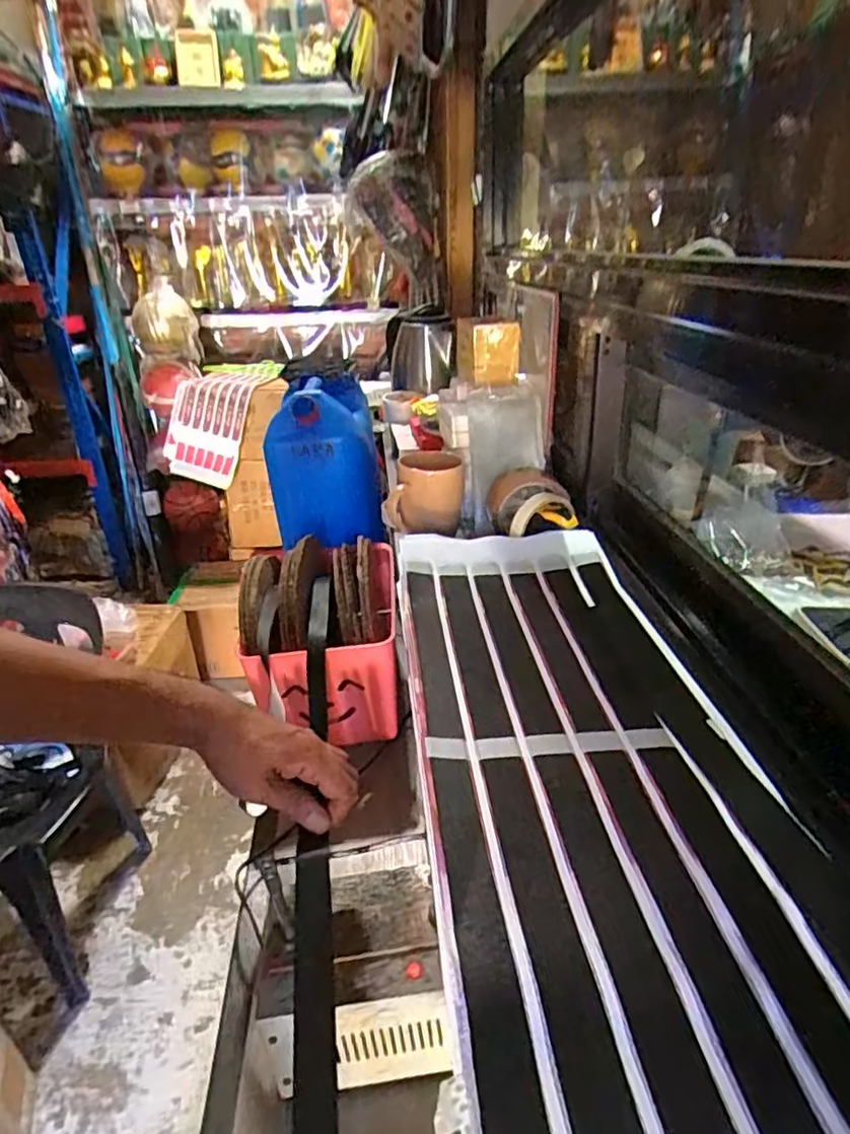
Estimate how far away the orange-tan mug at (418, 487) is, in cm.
76.7
